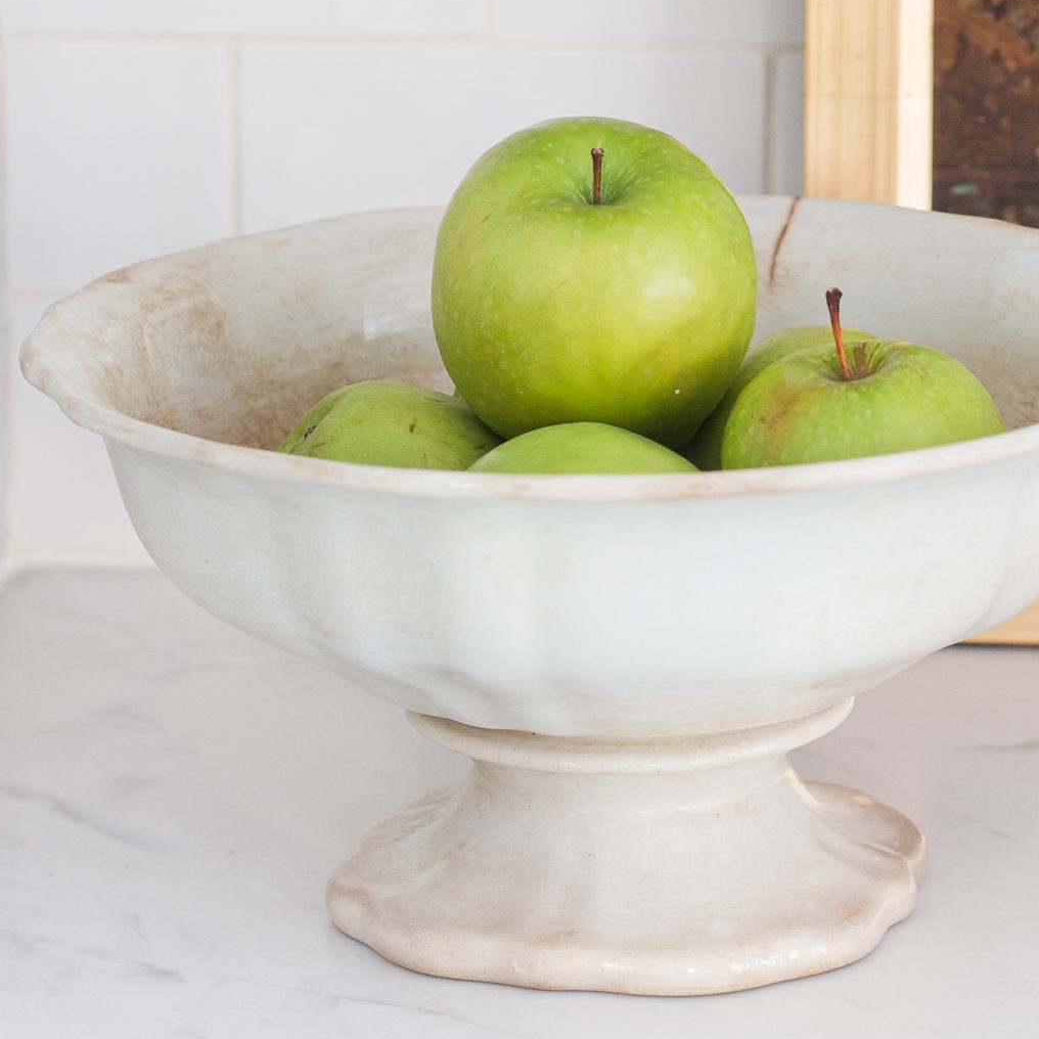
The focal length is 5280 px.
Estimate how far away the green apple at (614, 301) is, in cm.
132.3
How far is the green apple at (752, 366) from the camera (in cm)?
134.8
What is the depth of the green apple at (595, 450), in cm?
129.2
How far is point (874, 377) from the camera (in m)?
1.309
